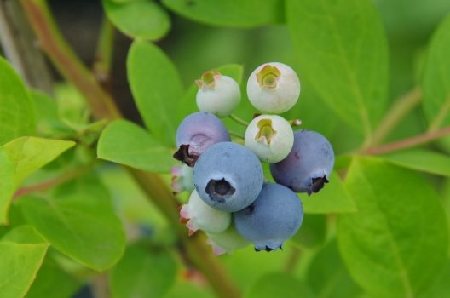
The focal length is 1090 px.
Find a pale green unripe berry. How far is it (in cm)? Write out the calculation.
Location: (274, 88)
Edges: (247, 94), (299, 81)
Size in the image = √((299 - 247)² + (94 - 81)²) = 54 px
Real size ≈ 1.2 cm
Depth = focal length · real size / size in the image = 1090 · 1.2 / 54 = 24.2 cm
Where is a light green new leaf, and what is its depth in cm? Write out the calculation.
Location: (154, 89)
Edges: (141, 41), (170, 145)
Size in the image = √((170 - 141)² + (145 - 41)²) = 108 px
Real size ≈ 2.8 cm
Depth = focal length · real size / size in the image = 1090 · 2.8 / 108 = 28.3 cm
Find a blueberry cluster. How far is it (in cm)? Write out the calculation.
Location: (240, 166)
Edges: (239, 248), (261, 65)
Size in the image = √((261 - 239)² + (248 - 65)²) = 184 px
Real size ≈ 4.0 cm
Depth = focal length · real size / size in the image = 1090 · 4.0 / 184 = 23.7 cm
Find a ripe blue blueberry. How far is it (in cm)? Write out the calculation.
Location: (228, 176)
Edges: (197, 160), (258, 193)
Size in the image = √((258 - 197)² + (193 - 160)²) = 69 px
Real size ≈ 1.4 cm
Depth = focal length · real size / size in the image = 1090 · 1.4 / 69 = 22.1 cm
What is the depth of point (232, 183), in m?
0.22
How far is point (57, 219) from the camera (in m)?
0.28
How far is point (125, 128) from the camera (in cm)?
26.4
